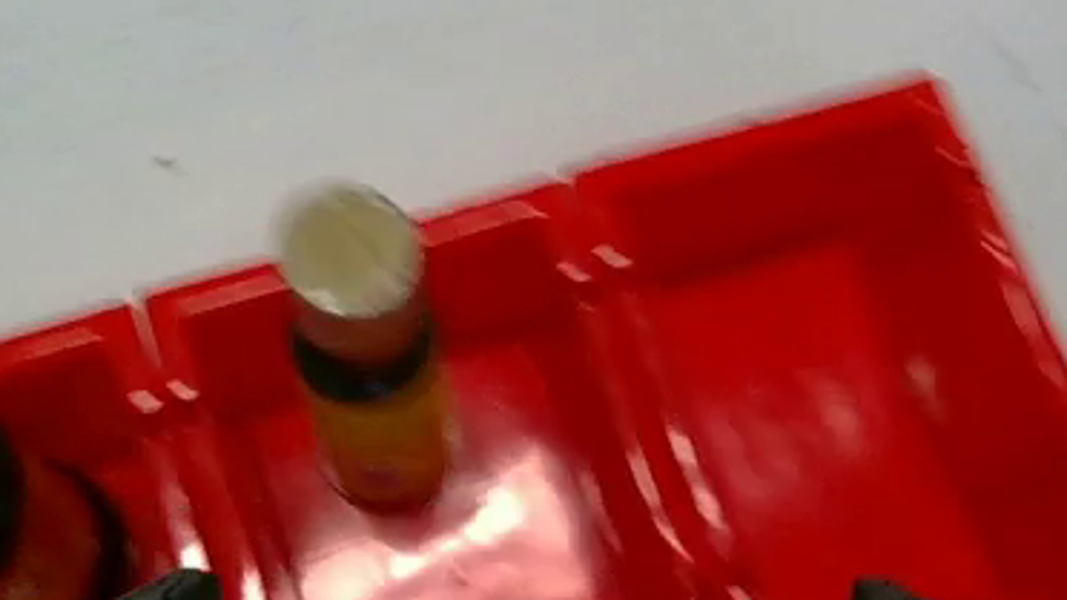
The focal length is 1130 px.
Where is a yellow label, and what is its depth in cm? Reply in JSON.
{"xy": [391, 443], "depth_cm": 29.7}
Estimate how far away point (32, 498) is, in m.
0.27
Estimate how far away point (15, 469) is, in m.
0.25
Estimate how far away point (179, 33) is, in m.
0.40
